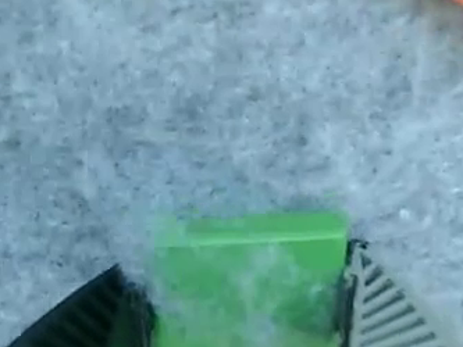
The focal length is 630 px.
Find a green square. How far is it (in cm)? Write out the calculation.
Pixel: (241, 267)
Endpoints: (157, 306), (332, 306)
Span in the image = 332 - 157 = 175 px
True span: about 3.2 cm
Distance = focal length * true span / span in the image = 630 * 3.2 / 175 = 11.5 cm
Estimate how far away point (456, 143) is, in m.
0.106
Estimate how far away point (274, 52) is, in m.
0.099
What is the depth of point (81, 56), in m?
0.100
